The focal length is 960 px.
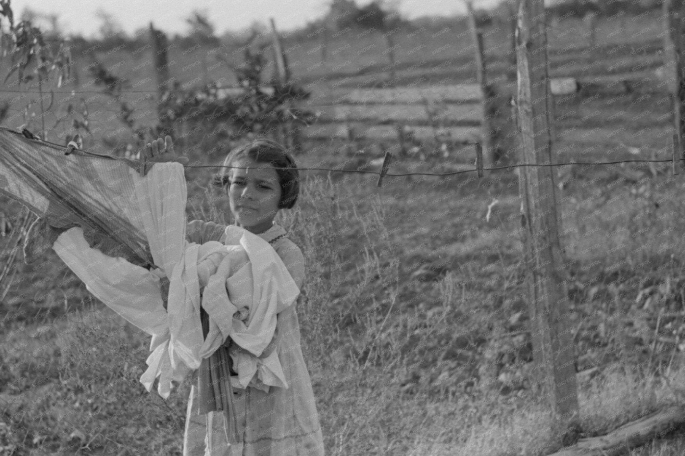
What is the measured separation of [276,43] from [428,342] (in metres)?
2.76

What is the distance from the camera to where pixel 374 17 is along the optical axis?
682 centimetres

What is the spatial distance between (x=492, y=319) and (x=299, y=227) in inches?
58.7

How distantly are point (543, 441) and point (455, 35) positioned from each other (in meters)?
4.04

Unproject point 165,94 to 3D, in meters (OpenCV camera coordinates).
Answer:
(-1.04, -0.78, 5.65)

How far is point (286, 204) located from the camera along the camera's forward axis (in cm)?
241

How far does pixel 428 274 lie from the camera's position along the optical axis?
17.3 ft

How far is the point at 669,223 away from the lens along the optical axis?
5.43m

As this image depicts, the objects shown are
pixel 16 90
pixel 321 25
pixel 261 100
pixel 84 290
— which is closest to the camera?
pixel 16 90

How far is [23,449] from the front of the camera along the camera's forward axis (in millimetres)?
4055

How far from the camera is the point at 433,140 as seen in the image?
6.50 meters

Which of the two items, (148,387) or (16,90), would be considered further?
(16,90)

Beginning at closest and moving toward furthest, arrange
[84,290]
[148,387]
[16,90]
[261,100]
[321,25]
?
1. [148,387]
2. [16,90]
3. [84,290]
4. [261,100]
5. [321,25]

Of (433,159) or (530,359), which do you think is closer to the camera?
(530,359)

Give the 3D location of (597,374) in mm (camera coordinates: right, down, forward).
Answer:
(1159, 664, 4419)

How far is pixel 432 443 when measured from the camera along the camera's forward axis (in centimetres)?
396

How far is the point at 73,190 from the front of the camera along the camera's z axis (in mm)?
2231

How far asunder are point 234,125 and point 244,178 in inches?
125

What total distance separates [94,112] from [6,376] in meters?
1.52

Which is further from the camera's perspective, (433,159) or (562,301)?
(433,159)

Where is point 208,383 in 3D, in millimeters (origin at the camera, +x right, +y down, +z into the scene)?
(-311, 360, 2219)

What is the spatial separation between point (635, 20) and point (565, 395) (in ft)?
13.2

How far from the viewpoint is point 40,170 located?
2232 millimetres
